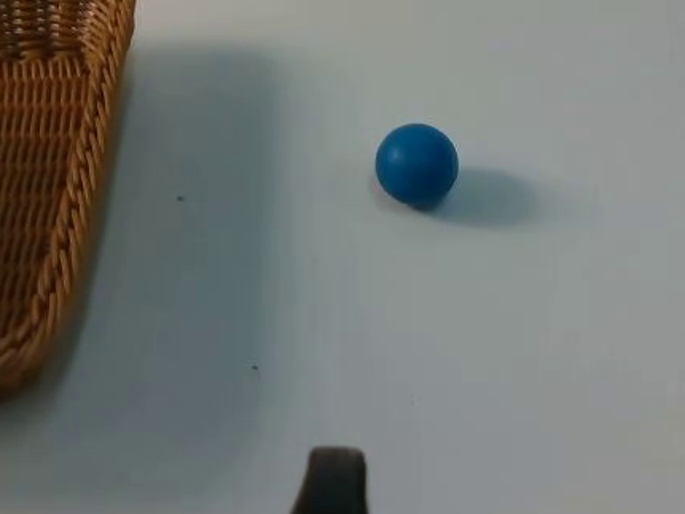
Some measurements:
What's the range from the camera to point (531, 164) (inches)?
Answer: Around 21.7 inches.
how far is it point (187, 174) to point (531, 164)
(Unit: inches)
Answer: Around 7.6 inches, point to point.
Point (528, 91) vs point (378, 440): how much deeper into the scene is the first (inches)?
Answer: 6.1 inches.
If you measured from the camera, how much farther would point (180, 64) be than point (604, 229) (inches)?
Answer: Estimated 3.7 inches.
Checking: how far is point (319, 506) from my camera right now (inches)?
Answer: Roughly 4.0 inches from the viewpoint.
